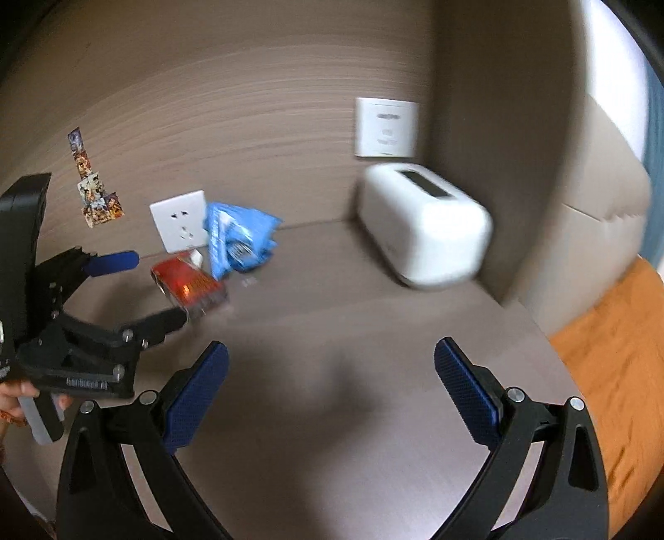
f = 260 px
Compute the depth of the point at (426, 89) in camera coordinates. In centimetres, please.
The camera is 27.2 centimetres from the point at (426, 89).
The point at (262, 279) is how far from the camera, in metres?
Roughly 0.291 metres.
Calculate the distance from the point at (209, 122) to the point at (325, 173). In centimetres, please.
Somewhere around 17.4 centimetres.
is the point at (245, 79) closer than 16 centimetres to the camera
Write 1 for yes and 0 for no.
0
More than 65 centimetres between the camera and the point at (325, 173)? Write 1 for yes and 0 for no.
0
